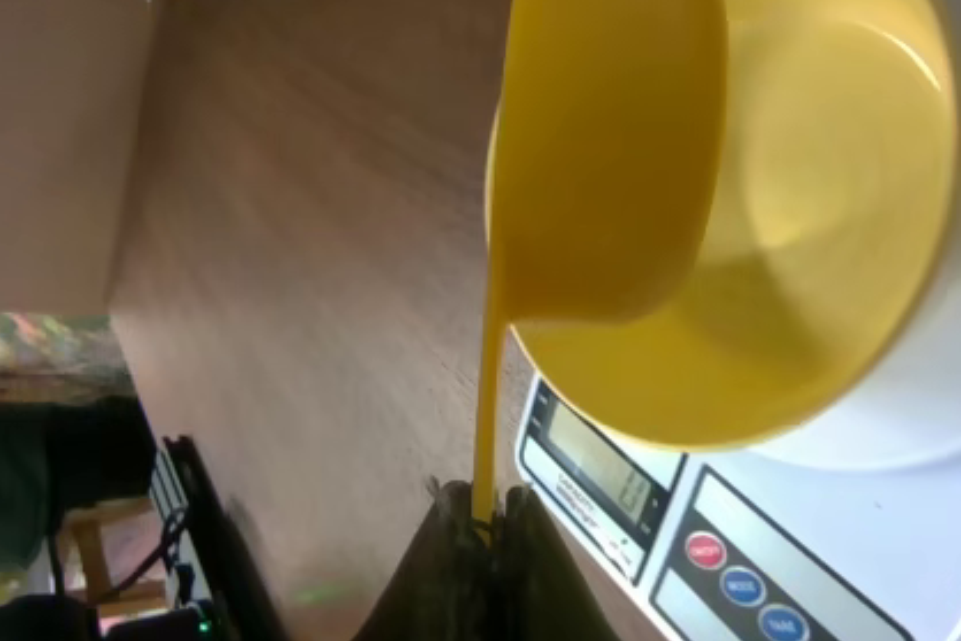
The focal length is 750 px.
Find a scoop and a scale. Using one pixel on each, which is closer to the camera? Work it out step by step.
Scoop: at (610, 116), depth: about 9.2 cm
Scale: at (835, 545), depth: about 18.6 cm
Compare the depths: 9.2 < 18.6
Closer: scoop
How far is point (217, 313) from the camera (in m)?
0.603
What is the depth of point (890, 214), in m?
0.161
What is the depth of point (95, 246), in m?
0.887
